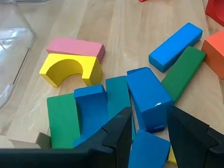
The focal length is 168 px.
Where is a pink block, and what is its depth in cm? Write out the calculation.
Pixel: (74, 46)
Edges: (49, 43), (105, 52)
Apparent size = sqrt((105 - 49)^2 + (52 - 43)^2) = 57 px
Real size: about 7.6 cm
Depth = focal length * real size / apparent size = 168 * 7.6 / 57 = 22.4 cm
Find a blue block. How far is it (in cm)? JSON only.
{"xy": [144, 98], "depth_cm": 14.8}
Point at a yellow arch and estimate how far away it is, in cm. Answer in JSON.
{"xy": [67, 70], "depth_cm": 20.0}
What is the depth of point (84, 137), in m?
0.158
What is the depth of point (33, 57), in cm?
23.0
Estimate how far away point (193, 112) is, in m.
0.172
